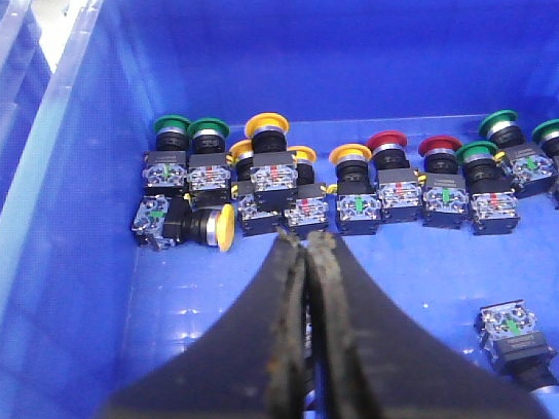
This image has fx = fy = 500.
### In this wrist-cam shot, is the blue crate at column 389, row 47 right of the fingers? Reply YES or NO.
YES

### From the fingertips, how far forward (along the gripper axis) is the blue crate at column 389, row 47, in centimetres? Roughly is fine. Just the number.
34

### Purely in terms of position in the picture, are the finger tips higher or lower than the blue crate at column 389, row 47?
lower

